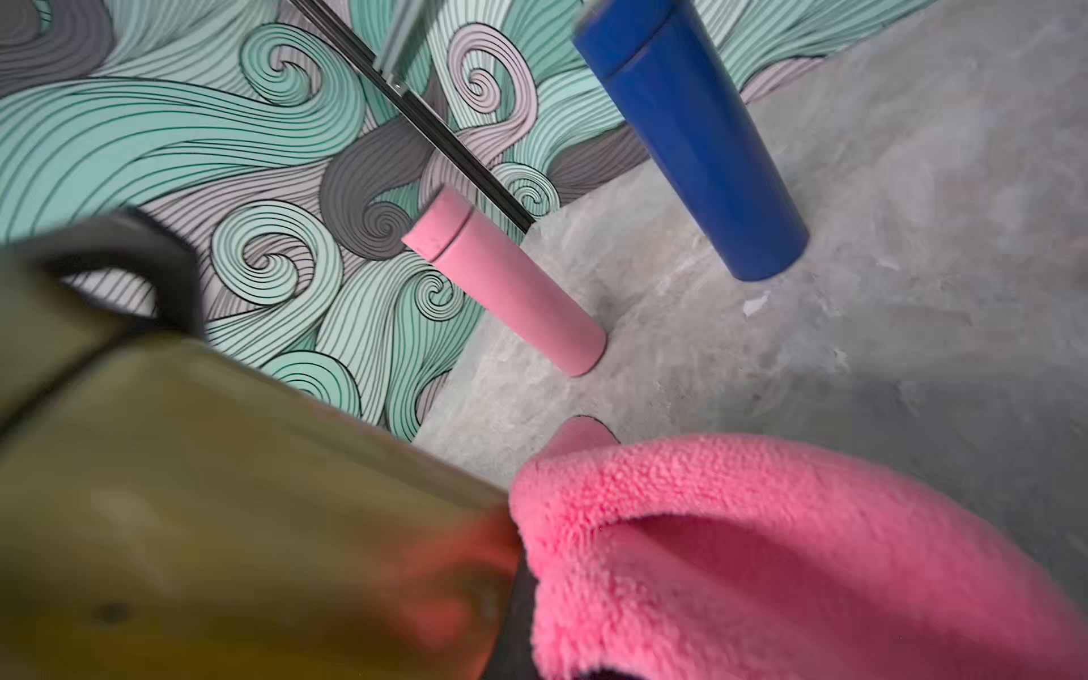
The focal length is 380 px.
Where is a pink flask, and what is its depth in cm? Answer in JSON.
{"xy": [455, 237], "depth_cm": 32.8}
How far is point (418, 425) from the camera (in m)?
0.76
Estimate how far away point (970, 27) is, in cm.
31.0
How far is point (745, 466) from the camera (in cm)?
7.9
